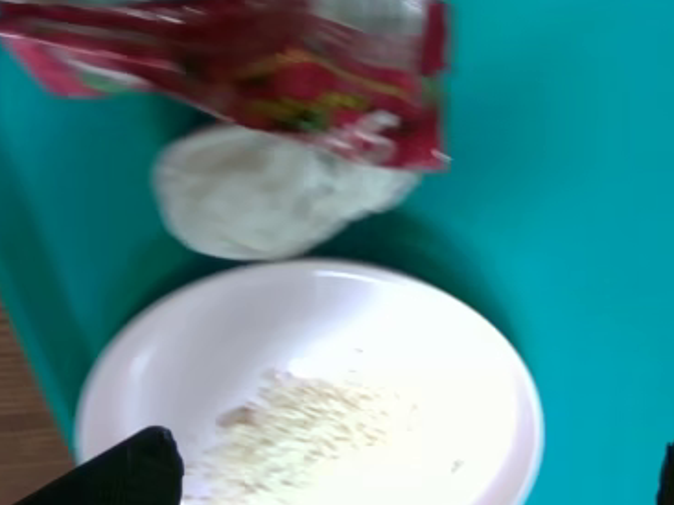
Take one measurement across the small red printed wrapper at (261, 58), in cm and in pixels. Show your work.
True span: about 12.7 cm
Opposite edges: (19, 58), (444, 58)
Span in pixels = 444 - 19 = 425 px
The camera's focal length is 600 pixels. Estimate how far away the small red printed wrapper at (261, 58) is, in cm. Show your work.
Distance = focal length * true span / span in pixels = 600 * 12.7 / 425 = 17.9 cm
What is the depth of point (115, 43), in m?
0.168
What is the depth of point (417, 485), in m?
0.278
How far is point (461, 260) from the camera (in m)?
0.237
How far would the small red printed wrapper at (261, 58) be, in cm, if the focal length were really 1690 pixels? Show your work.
Distance = focal length * true span / span in pixels = 1690 * 12.7 / 425 = 50.5 cm
